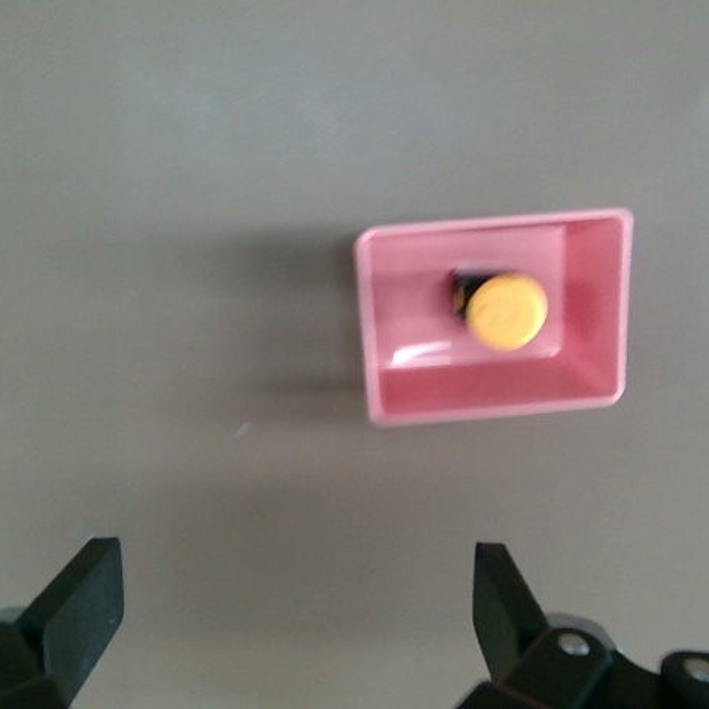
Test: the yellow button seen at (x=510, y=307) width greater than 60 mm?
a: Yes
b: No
b
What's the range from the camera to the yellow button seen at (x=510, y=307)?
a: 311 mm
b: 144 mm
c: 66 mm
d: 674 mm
a
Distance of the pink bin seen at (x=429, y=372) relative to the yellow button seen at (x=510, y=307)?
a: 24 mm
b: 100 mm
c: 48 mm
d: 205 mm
b
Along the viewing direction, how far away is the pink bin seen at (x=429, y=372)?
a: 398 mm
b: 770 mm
a
